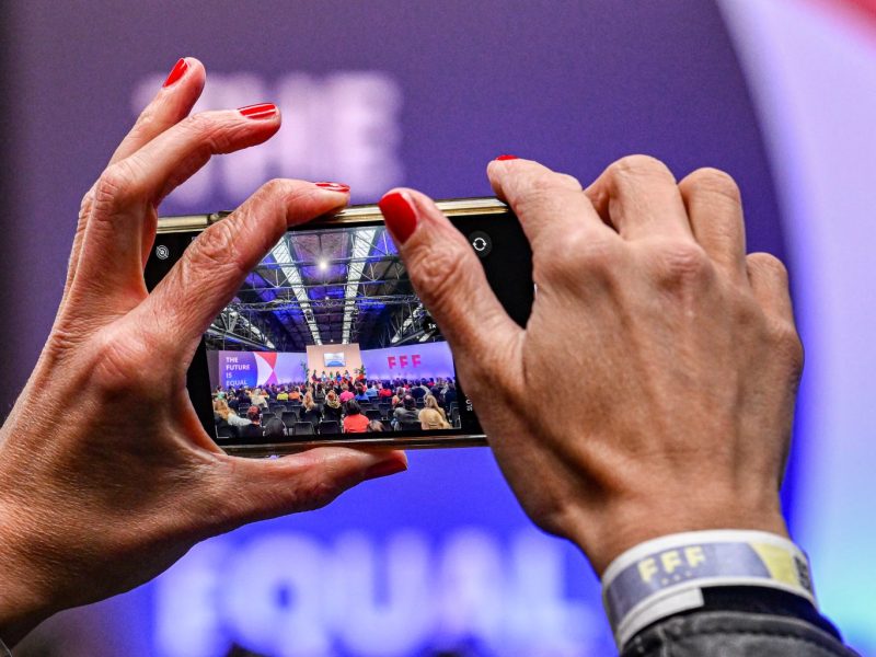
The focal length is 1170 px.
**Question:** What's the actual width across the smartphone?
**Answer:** around 7.1 centimeters

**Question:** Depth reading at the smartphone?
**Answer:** around 36.8 centimeters

